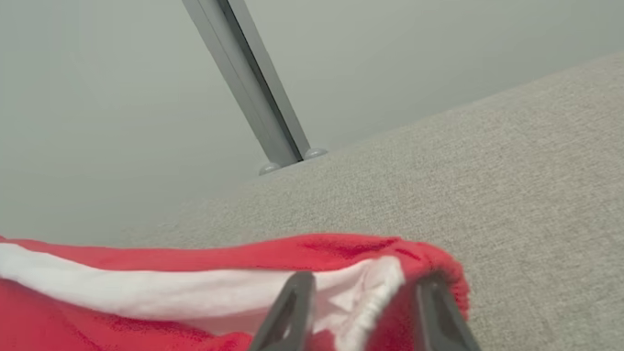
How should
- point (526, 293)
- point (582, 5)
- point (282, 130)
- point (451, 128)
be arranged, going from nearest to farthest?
point (526, 293) < point (451, 128) < point (582, 5) < point (282, 130)

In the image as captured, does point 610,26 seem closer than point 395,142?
No

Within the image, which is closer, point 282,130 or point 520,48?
point 520,48

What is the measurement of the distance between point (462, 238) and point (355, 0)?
0.467 meters

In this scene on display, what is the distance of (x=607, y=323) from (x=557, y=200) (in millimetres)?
69

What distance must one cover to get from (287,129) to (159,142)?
18.6 cm

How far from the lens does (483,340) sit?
0.449 ft

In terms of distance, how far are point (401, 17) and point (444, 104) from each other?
13.0 cm

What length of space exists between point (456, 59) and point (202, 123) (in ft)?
1.182

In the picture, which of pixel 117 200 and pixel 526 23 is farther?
pixel 117 200

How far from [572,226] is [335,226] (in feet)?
0.360

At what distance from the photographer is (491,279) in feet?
0.516

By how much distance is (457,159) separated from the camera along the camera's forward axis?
249 millimetres

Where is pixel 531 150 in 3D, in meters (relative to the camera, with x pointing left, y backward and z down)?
(-0.111, -0.225, -0.013)

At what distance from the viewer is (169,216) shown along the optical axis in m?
0.345

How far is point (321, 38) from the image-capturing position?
24.00 inches

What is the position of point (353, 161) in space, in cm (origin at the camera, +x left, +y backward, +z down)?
(-2.7, -30.1, -0.9)

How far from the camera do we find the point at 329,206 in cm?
25.3

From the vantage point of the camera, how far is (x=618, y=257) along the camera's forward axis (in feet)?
0.473

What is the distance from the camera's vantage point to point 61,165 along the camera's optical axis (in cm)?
71.7

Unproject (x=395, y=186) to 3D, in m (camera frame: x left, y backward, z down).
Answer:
(-0.046, -0.247, 0.006)

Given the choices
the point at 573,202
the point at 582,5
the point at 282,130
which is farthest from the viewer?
the point at 282,130

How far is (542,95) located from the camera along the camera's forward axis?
28.4 centimetres
